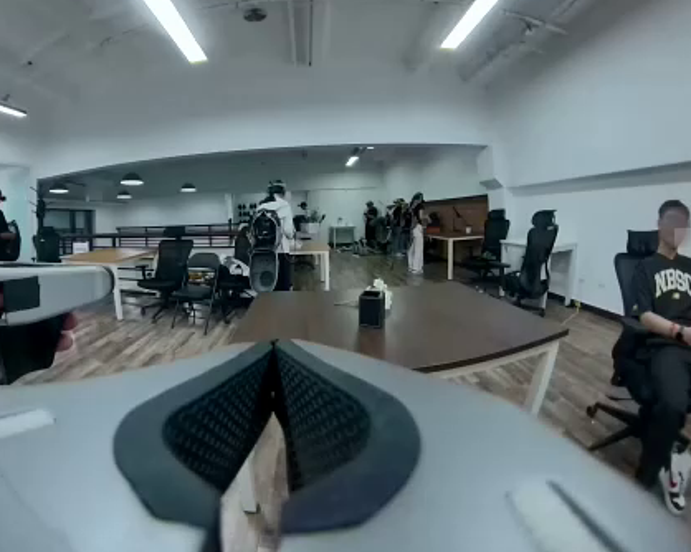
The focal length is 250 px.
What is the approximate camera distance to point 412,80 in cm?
311.7

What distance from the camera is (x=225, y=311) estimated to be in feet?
9.30

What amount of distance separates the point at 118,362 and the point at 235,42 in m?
4.04

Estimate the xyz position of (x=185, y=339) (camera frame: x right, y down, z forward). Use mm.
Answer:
(-1516, 701, 2169)

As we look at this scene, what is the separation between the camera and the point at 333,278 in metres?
4.79

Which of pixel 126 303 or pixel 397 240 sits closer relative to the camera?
pixel 126 303

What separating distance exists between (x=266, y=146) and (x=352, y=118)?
4.245ft

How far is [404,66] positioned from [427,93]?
53.7 centimetres

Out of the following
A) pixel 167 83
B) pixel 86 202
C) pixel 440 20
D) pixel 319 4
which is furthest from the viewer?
pixel 86 202

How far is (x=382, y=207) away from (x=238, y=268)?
415.6cm

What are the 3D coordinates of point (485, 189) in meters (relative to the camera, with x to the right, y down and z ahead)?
(2.472, -1.367, 4.104)

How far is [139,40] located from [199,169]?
10.300 feet

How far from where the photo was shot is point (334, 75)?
114.21 inches

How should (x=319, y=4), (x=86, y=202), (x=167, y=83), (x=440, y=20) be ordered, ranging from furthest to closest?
(x=86, y=202) → (x=167, y=83) → (x=440, y=20) → (x=319, y=4)

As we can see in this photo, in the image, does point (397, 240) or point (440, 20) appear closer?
point (440, 20)

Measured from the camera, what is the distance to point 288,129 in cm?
298.3

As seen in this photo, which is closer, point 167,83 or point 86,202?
point 167,83

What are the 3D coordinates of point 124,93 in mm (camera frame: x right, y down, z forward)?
(-3362, -2787, 2225)

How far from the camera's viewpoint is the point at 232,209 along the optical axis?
491.4 centimetres

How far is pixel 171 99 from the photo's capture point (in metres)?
2.48

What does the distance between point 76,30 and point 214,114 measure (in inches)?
89.98

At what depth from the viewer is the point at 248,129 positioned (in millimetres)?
2876

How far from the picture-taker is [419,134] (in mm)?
3317
